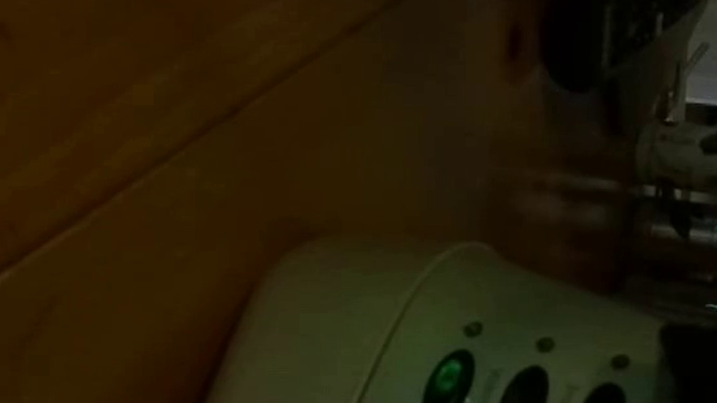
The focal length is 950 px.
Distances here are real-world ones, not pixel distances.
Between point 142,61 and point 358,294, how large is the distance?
64 millimetres

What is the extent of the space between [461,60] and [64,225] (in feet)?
0.561

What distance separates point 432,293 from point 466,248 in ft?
0.083

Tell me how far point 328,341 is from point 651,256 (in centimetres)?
41.5

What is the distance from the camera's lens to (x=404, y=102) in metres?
0.286

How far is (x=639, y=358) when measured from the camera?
0.182m

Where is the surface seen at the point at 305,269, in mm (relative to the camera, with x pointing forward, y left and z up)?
(229, 12, -16)

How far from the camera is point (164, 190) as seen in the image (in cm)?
20.1

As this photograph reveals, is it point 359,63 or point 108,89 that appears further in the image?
point 359,63

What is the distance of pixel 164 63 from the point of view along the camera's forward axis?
0.644 feet

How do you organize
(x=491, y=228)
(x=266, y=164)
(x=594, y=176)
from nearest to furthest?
1. (x=266, y=164)
2. (x=491, y=228)
3. (x=594, y=176)

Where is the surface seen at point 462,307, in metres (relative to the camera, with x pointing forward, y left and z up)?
(0.202, -0.022, -0.023)

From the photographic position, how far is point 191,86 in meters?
0.205

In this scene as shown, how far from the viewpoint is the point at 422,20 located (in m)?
0.291

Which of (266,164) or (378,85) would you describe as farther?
(378,85)

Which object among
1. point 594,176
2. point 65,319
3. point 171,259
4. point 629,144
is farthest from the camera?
point 629,144

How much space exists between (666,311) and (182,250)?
1.364 feet

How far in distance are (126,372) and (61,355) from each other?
0.018m

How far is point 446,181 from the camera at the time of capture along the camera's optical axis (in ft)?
1.057

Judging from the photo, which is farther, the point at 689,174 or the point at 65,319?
the point at 689,174

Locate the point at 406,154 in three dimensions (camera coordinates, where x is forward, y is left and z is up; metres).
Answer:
(0.292, -0.015, 0.014)

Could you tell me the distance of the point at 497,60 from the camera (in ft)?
1.138

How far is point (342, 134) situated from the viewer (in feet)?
0.848
